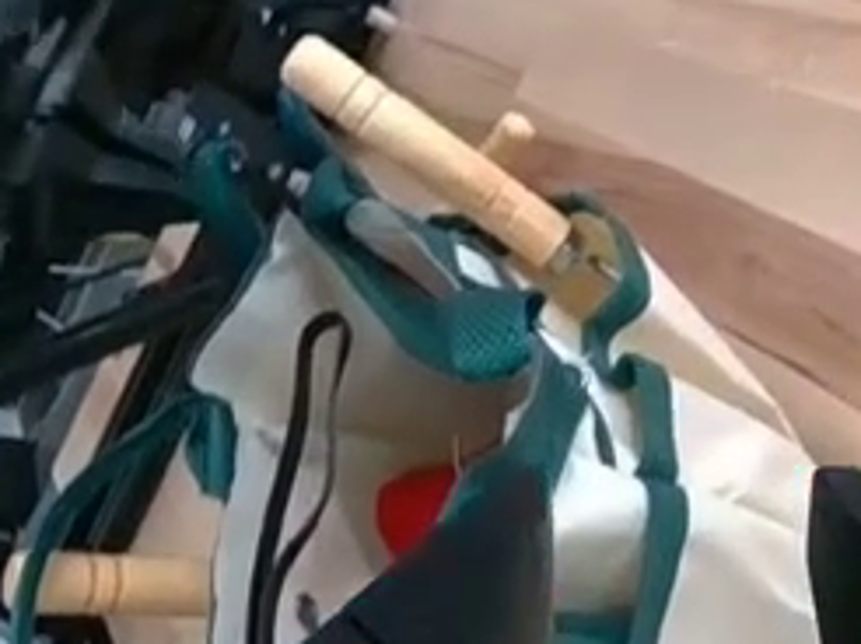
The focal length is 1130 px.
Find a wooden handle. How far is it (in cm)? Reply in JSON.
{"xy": [327, 78], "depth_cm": 31.6}
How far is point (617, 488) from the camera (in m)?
0.25
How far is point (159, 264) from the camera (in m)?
0.84
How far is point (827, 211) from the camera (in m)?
0.38
